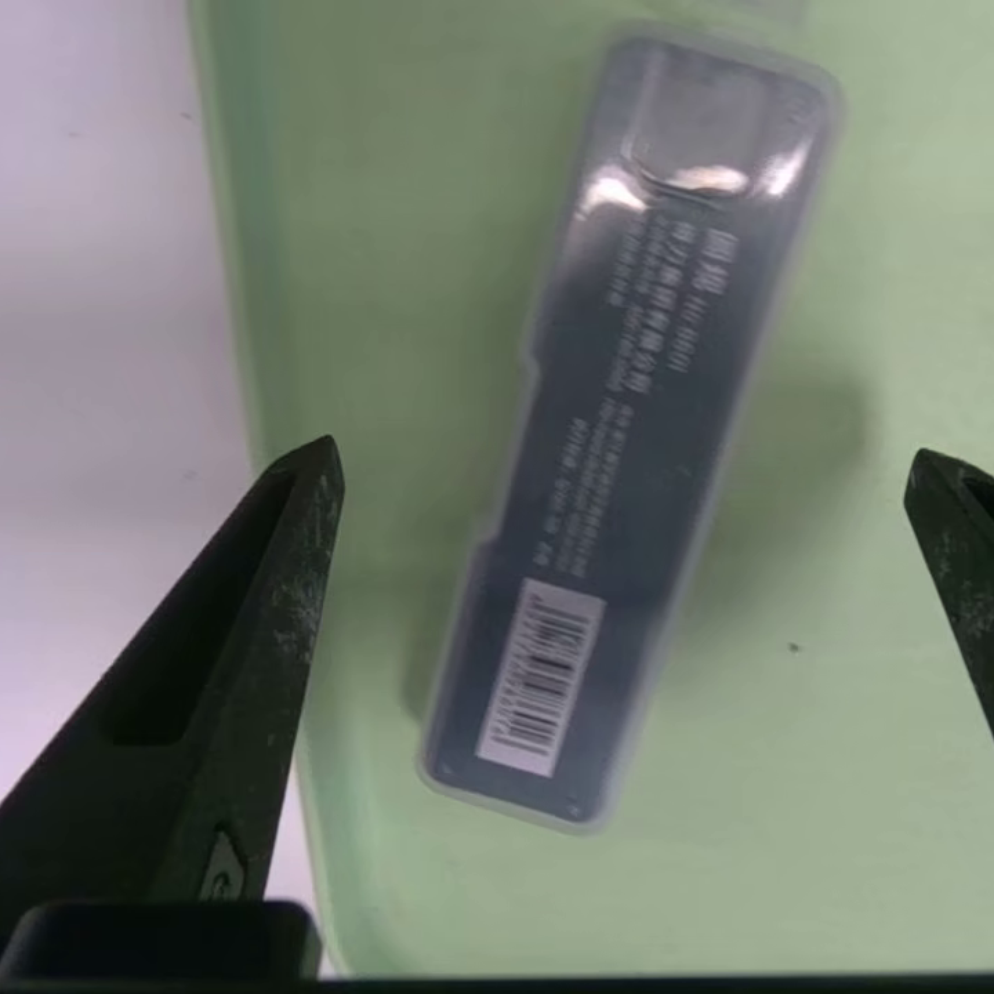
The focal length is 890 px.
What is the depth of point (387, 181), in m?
0.14
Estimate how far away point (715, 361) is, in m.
0.14
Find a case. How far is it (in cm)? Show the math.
Pixel: (638, 428)
Opposite edges: (528, 397), (720, 457)
Apparent size = √((720 - 528)² + (457 - 397)²) = 201 px
True size ≈ 3.2 cm
Depth = focal length · true size / apparent size = 890 · 3.2 / 201 = 14.2 cm
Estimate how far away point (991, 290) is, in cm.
13.5
